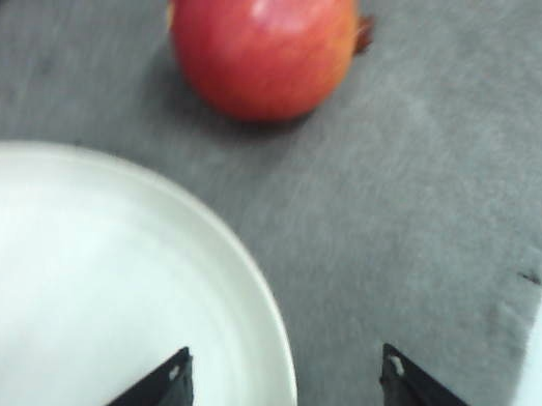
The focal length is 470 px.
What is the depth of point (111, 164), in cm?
19.3
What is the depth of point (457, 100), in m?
0.247
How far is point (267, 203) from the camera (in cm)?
21.3
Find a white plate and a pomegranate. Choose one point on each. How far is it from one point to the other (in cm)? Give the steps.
White plate: at (86, 268), depth ≈ 19.0 cm
Pomegranate: at (264, 59), depth ≈ 18.0 cm
Difference across the image ≈ 10.8 cm
Depth difference = 19.0 - 18.0 = 1.0 cm
Straight-line distance = √(difference across the image² + depth difference²) = √(10.8² + 1.0²) = 10.8 cm
